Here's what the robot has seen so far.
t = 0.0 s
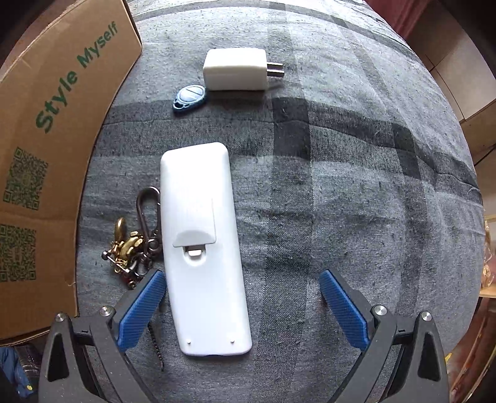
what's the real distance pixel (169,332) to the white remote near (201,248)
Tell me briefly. Roughly 6.5 cm.
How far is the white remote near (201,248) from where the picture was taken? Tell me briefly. Roughly 10.0 cm.
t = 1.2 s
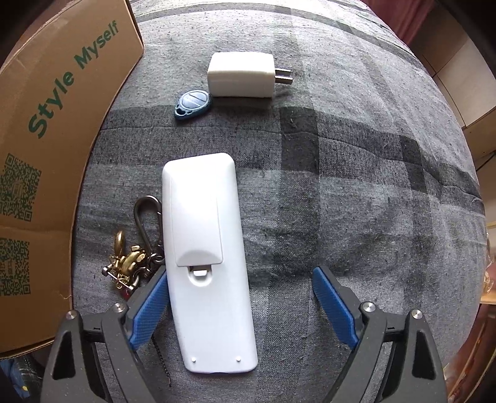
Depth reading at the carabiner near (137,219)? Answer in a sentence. I'd say 10.9 cm.
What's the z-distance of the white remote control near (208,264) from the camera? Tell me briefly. 9.2 cm from the camera.
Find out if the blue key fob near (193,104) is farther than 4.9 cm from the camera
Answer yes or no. yes
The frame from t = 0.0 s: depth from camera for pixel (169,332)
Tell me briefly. Approximately 10.2 cm.
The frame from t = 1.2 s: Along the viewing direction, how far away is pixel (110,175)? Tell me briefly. Depth: 11.2 cm.
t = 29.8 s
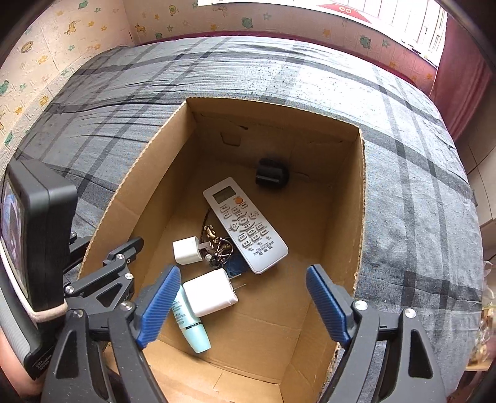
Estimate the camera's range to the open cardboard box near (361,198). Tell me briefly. 13.8 cm, roughly.
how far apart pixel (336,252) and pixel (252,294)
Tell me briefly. Looks like 10.7 cm.
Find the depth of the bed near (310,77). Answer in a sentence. The camera is 40.6 cm from the bed near (310,77).
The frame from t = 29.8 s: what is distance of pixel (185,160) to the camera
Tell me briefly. 24.9 cm.
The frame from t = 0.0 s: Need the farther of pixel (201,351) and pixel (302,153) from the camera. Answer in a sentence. Pixel (302,153) is the more distant one.
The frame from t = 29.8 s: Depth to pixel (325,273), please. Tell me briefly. Around 9.3 cm.
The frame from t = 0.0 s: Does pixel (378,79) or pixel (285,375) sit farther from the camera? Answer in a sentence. The farther one is pixel (378,79).
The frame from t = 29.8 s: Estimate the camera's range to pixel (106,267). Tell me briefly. Estimated at 12.7 cm.
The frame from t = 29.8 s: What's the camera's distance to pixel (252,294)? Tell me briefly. About 21.2 cm from the camera.
